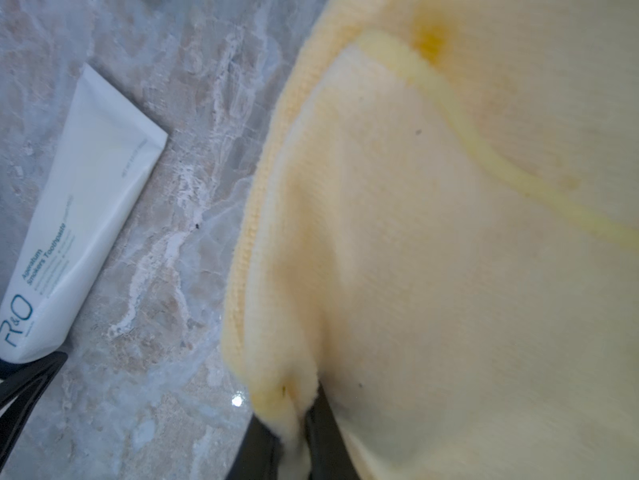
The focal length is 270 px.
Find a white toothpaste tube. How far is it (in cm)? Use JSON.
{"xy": [112, 142], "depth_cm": 13.5}
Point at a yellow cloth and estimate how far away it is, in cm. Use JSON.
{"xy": [413, 132], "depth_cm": 6.7}
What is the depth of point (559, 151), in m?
0.073
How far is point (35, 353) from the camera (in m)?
0.163
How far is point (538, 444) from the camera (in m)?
0.093
